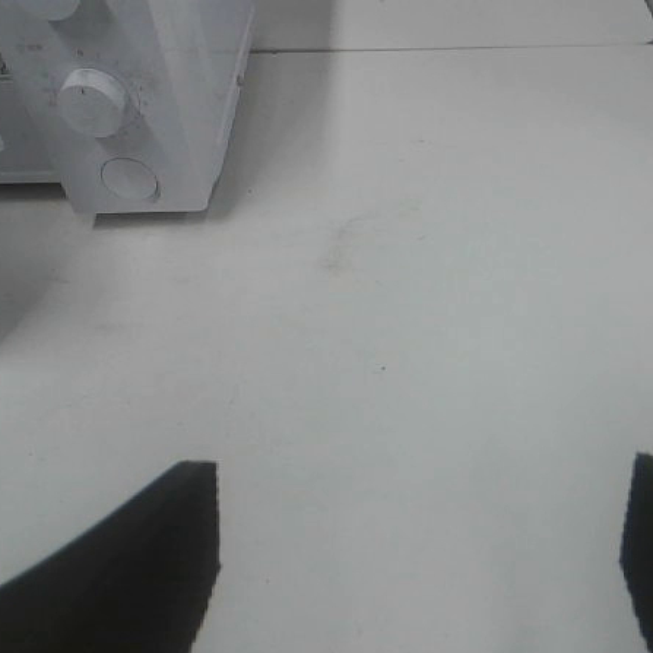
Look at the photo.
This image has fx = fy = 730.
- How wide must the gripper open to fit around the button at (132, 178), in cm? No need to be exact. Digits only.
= 4
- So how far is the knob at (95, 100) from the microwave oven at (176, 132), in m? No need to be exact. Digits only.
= 0.05
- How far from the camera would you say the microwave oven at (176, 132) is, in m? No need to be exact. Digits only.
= 0.46
